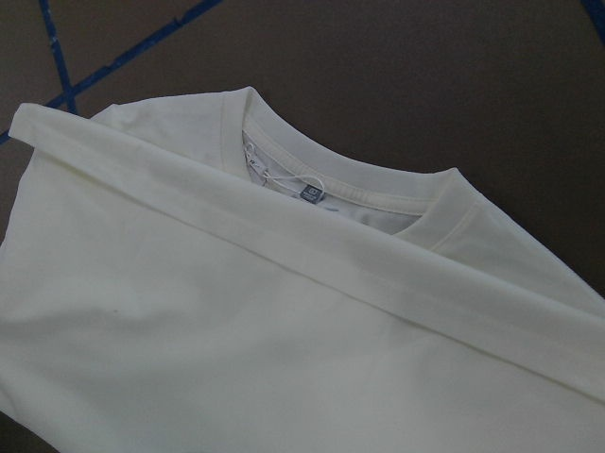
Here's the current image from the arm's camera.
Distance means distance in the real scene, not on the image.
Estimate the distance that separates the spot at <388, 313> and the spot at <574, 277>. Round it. 11 cm
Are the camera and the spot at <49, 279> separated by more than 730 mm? no
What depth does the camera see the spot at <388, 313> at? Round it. 29 cm
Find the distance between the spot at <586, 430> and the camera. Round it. 24 cm
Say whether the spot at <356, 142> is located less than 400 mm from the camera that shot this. yes
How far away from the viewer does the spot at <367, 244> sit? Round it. 28 cm
